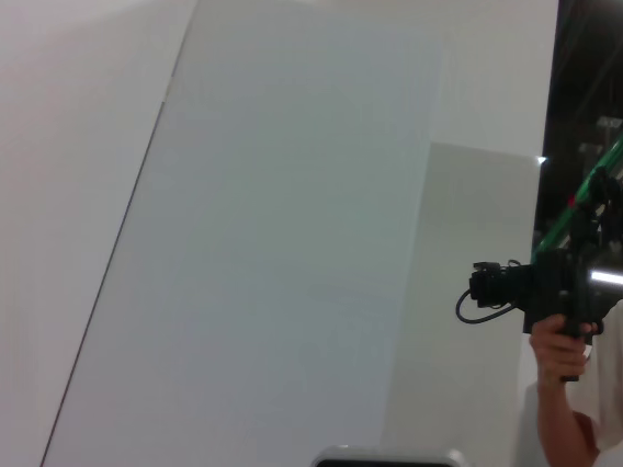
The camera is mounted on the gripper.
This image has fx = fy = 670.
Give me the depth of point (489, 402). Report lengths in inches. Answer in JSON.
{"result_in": 66.0}
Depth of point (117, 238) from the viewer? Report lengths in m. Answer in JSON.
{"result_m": 0.875}
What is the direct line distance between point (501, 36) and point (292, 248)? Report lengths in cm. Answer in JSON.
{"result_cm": 144.5}
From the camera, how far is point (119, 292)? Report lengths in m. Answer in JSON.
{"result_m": 0.847}
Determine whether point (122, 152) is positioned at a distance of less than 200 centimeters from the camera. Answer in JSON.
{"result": true}
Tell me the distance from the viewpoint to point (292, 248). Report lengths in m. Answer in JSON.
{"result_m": 0.880}
